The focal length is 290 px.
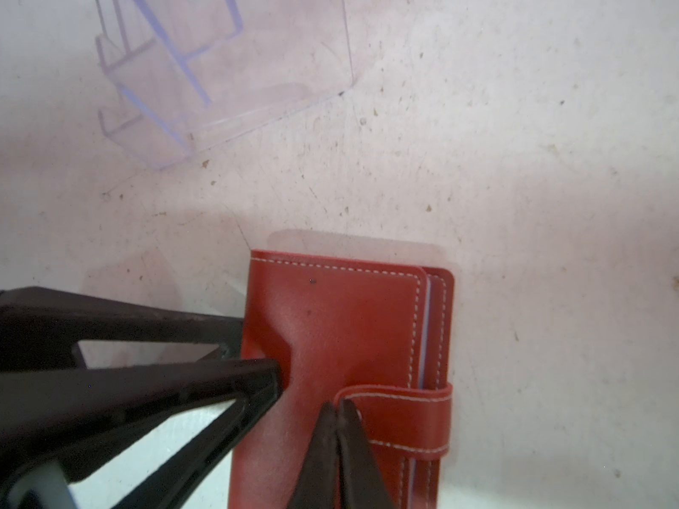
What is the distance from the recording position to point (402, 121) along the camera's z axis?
0.394 ft

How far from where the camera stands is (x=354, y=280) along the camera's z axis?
10.2 cm

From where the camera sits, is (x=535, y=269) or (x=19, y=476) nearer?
(x=19, y=476)

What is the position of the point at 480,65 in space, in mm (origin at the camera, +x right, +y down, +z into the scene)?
(57, -72, 117)

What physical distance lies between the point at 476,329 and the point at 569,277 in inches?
1.53

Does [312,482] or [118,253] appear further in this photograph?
[118,253]

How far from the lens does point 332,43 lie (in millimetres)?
125

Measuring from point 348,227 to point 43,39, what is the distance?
18.9 centimetres

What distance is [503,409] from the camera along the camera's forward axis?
113mm

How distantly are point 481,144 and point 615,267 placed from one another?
65 mm

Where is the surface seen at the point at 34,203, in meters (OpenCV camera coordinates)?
(-0.159, -0.025, 0.144)

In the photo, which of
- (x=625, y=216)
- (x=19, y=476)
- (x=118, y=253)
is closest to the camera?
(x=19, y=476)

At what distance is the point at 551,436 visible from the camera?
11.0 centimetres

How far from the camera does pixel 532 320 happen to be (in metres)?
0.112

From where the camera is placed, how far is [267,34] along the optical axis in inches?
5.09

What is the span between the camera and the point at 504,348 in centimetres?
11.3

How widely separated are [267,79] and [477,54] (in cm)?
9.0
